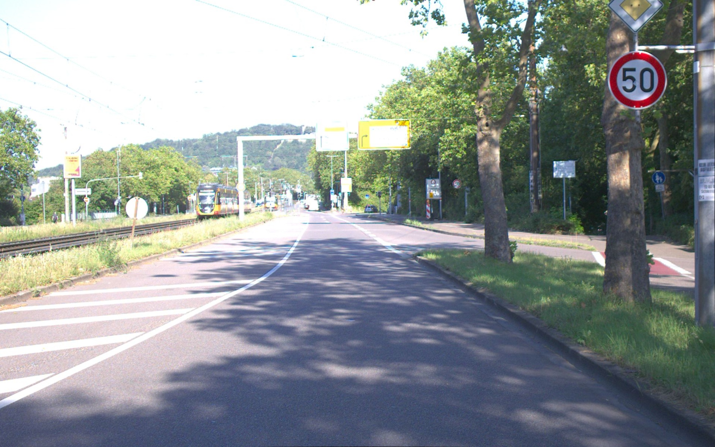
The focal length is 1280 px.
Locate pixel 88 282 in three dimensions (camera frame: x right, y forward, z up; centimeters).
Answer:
(-494, 2365, -118)

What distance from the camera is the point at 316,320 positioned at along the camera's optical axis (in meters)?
17.0

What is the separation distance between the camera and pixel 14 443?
8164 mm

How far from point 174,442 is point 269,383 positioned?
2.70 meters

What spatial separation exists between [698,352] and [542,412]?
2617mm

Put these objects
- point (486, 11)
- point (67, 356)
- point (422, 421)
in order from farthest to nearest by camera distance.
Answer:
point (486, 11)
point (67, 356)
point (422, 421)

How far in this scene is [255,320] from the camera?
16.9 meters

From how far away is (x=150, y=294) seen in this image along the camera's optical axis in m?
21.4

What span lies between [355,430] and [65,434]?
6.33 feet

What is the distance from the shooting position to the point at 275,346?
45.4ft

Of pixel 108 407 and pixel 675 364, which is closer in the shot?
pixel 108 407

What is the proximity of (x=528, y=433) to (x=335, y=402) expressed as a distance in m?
1.85

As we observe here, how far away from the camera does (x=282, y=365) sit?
1209cm

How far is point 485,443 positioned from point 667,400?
68.2 inches

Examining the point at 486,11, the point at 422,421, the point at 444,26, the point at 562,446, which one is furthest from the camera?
the point at 444,26

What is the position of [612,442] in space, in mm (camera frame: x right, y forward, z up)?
(1686, 8367, -1455)

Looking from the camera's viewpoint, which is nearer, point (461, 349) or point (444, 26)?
point (461, 349)

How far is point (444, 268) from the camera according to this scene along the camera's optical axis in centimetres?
2898

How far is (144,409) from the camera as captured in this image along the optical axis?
9.43m

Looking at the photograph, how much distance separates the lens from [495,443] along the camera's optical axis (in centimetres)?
839

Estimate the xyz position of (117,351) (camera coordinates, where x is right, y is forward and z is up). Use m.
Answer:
(-2.46, 13.23, -1.37)

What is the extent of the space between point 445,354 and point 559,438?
4.73 m

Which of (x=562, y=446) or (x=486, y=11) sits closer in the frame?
(x=562, y=446)
